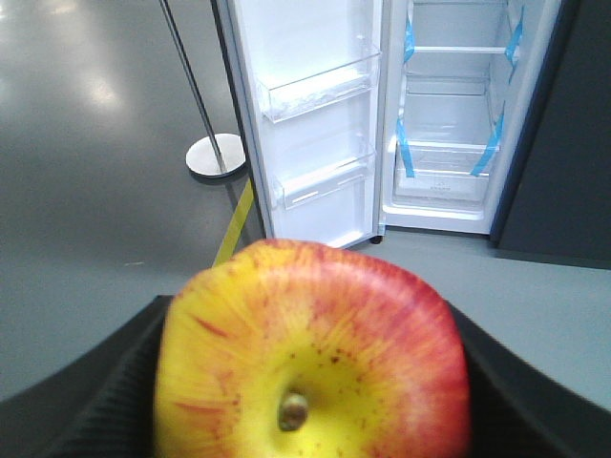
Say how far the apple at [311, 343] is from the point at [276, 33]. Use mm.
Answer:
955 mm
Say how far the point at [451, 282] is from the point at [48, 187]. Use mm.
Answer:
1663 mm
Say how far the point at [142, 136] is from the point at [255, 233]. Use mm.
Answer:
877 mm
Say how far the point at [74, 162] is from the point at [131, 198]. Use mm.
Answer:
423 mm
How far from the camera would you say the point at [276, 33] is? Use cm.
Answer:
It's roughly 95.8 cm from the lens.
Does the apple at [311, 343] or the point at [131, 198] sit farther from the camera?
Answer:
The point at [131, 198], by depth.
